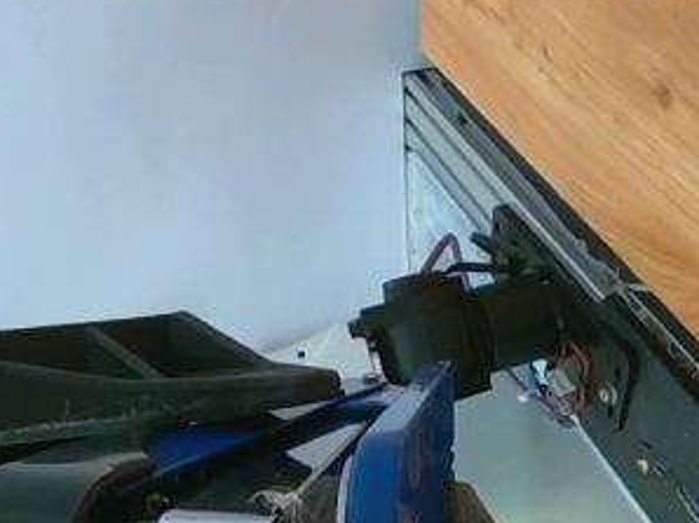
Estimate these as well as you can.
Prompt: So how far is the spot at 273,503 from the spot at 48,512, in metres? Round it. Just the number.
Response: 0.03

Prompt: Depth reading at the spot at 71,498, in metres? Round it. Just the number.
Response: 0.13

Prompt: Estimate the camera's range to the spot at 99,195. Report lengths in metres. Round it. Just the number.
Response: 0.84

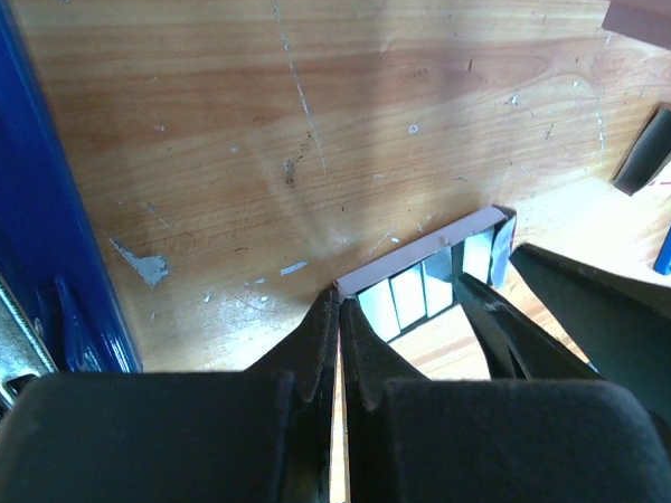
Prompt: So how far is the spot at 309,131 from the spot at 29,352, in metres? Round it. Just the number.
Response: 0.07

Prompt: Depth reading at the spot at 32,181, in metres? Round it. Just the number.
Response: 0.08

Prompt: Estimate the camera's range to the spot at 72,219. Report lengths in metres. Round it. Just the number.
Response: 0.09

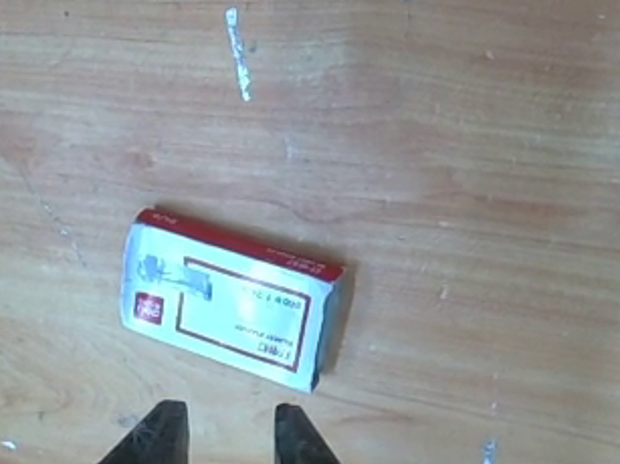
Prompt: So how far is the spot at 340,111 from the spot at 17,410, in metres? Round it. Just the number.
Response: 0.18

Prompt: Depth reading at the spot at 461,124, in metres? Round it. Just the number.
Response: 0.22

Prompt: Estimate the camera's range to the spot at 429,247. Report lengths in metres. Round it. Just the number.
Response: 0.23

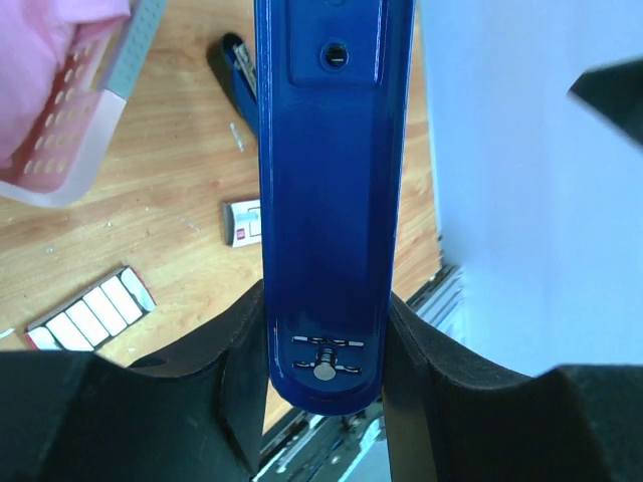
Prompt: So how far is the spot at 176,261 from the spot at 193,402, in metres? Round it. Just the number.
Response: 0.28

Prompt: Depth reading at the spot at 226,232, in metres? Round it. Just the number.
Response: 0.35

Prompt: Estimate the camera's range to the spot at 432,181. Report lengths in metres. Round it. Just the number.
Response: 0.66

